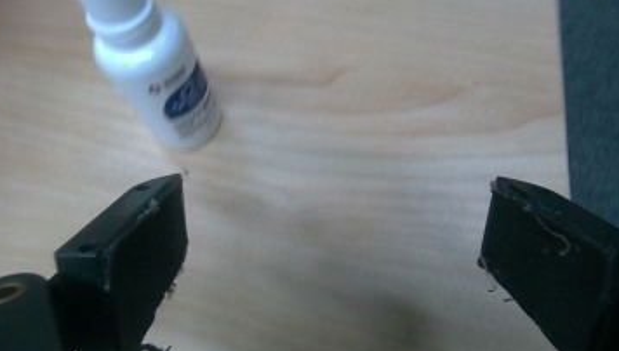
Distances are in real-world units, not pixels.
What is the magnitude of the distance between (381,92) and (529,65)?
0.221 feet

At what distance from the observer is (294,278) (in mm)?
135

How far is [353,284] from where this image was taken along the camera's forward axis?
5.27 inches

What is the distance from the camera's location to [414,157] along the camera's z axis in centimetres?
15.4

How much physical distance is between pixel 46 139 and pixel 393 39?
165 millimetres

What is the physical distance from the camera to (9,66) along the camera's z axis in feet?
0.598

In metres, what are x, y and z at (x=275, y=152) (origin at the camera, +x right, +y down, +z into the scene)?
(-0.014, -0.010, 0.157)

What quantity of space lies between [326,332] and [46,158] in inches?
5.44

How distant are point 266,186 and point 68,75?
116 millimetres

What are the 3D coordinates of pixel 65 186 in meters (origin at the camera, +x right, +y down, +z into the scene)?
(-0.102, 0.005, 0.154)

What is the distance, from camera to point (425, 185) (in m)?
0.149

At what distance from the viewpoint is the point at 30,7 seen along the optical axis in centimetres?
19.9

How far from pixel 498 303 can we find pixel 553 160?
0.062 meters

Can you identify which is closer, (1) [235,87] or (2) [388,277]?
(2) [388,277]

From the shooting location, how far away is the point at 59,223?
147 mm

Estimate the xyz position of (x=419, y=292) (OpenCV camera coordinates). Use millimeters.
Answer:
(38, 41, 132)

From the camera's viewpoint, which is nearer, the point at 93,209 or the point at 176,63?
the point at 176,63

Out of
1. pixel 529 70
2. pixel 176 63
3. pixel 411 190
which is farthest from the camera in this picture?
pixel 529 70

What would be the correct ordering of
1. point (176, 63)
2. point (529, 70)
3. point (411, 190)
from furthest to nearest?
point (529, 70), point (411, 190), point (176, 63)

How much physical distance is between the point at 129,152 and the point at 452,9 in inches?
6.50

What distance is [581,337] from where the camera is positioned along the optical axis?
6.8 cm

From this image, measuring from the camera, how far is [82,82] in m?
0.176

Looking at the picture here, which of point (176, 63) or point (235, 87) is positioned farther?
point (235, 87)
